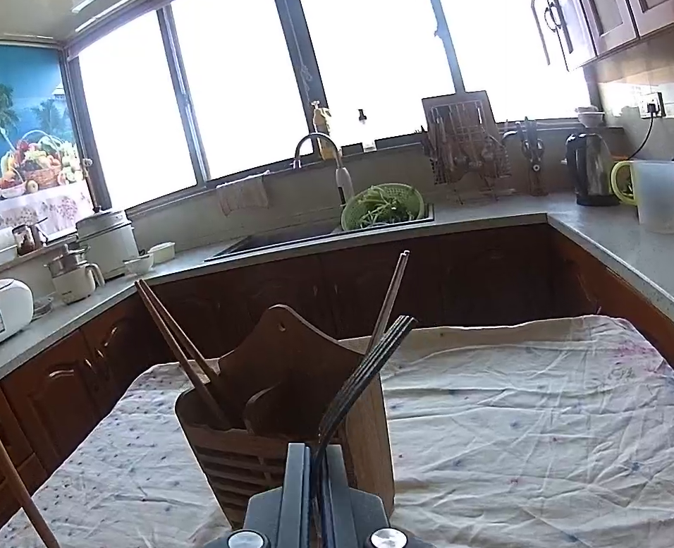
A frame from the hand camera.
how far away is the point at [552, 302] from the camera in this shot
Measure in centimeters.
123.7
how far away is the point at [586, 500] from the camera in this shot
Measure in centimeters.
27.7
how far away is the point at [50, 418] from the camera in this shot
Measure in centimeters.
100.9
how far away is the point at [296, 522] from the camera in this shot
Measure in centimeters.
8.1
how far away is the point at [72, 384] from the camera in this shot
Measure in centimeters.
112.7
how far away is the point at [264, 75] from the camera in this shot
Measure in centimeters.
197.8
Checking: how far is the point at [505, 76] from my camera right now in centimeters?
173.6
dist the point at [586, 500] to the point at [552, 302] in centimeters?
107.1
